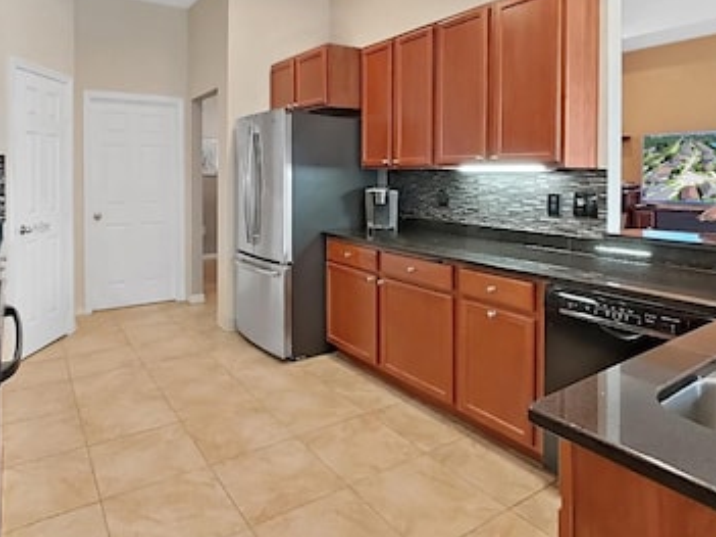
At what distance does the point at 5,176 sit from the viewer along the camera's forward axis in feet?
10.5

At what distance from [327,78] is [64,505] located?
276 cm

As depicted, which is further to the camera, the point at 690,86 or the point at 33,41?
the point at 690,86

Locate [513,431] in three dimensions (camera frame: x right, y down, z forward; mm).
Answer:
(690, 706, 2554)

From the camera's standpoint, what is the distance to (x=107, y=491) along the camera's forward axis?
87.7 inches

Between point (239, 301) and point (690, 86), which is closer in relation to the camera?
point (239, 301)

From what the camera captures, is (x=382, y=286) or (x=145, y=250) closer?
(x=382, y=286)

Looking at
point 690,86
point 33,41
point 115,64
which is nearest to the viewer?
point 33,41

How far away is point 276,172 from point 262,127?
370mm

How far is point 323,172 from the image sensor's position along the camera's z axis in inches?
139

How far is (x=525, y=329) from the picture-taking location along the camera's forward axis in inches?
95.2

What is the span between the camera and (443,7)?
3.22 m

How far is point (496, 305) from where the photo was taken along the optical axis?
2.53 meters

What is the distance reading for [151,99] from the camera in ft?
14.8

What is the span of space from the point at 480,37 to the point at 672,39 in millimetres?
4556

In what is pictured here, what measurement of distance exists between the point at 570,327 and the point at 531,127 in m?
0.98

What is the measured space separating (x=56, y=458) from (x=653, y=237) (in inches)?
116

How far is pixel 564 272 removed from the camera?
230 centimetres

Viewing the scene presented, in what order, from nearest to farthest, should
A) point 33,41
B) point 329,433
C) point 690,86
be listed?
1. point 329,433
2. point 33,41
3. point 690,86

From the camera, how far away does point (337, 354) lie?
3832mm

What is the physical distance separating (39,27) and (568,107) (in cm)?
364

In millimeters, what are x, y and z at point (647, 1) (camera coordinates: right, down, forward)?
(2880, -2706, 4886)

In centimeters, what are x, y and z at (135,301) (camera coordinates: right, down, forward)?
(-219, 27, 488)
